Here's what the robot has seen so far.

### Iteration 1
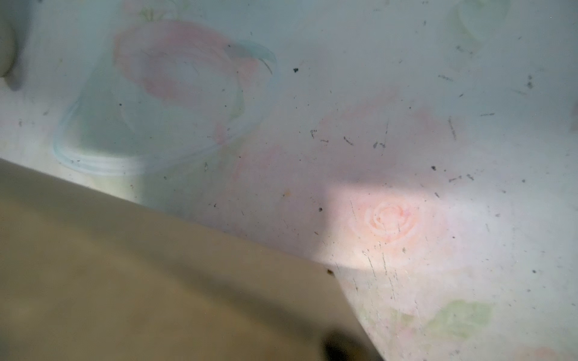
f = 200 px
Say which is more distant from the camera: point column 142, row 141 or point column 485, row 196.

point column 142, row 141


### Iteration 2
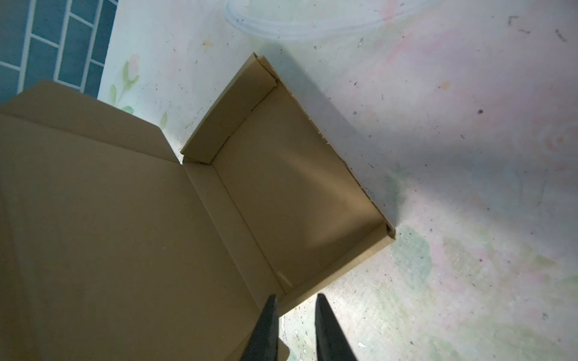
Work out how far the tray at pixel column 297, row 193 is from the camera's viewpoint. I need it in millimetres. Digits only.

226

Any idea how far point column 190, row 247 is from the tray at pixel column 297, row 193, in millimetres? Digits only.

114

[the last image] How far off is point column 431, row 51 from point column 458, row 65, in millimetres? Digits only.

24


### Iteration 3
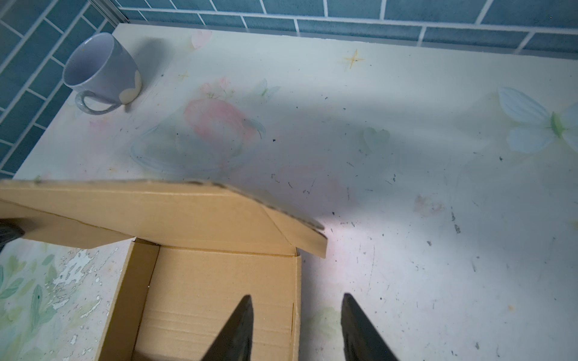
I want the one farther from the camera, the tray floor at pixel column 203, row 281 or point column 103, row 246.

point column 103, row 246

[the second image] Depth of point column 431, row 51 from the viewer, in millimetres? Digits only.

174


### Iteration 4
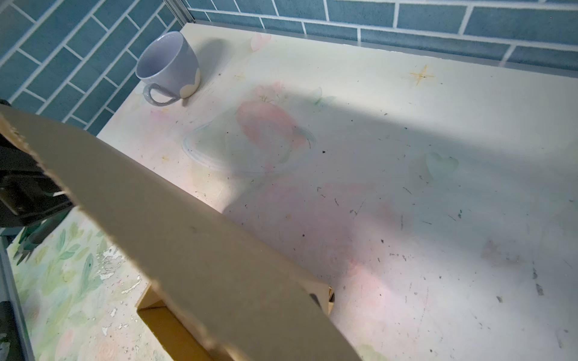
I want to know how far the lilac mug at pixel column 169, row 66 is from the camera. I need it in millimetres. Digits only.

382

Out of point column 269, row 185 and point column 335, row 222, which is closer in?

point column 335, row 222

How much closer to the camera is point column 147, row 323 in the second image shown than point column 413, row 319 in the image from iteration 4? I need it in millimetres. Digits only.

88

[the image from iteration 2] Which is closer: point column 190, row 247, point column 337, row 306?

point column 190, row 247

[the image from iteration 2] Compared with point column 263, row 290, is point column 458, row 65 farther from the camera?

No

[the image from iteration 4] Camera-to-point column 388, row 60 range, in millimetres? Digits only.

326

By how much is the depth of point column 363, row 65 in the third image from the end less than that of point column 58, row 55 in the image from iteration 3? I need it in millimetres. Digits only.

318

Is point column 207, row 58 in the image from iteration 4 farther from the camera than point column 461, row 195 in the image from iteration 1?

Yes

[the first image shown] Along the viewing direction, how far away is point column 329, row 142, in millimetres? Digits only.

180

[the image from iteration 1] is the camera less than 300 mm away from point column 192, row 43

Yes

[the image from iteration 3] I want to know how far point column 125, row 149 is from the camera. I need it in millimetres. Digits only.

396

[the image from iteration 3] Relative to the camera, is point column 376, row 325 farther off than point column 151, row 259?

No

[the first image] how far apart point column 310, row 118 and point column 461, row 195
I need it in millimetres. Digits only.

135

